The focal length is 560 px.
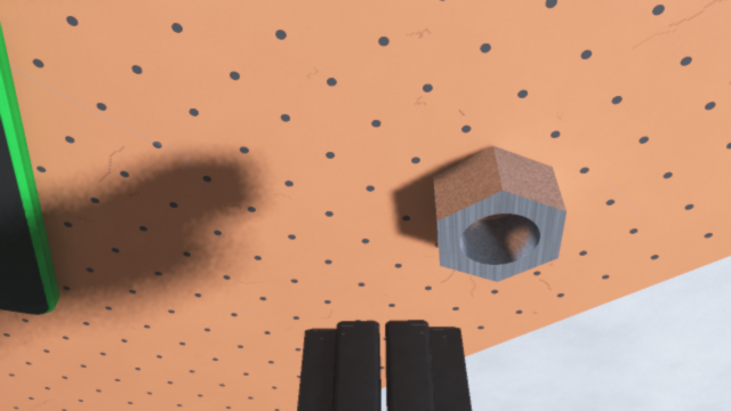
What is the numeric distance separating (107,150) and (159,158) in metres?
0.016

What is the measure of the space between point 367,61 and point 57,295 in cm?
17.1

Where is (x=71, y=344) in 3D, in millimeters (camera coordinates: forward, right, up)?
(269, -142, -67)

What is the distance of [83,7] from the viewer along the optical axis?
0.474 ft

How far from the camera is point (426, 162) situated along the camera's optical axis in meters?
0.180

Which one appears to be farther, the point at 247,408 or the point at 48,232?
the point at 247,408

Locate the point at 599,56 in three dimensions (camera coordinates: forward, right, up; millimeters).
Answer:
(151, 64, 41)

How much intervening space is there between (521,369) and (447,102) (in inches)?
6.67

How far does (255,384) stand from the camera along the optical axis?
29.4 cm

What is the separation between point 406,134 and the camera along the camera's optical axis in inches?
6.77

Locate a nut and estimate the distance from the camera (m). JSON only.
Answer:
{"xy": [493, 193], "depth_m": 0.162}

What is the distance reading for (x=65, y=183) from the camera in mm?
191

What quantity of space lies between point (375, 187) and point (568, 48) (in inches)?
2.91

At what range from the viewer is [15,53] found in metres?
0.155

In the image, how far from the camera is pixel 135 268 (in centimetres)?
22.4

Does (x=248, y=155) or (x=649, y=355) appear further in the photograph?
(x=649, y=355)

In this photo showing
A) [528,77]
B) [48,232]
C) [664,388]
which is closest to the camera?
[528,77]

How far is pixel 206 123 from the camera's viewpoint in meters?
0.171
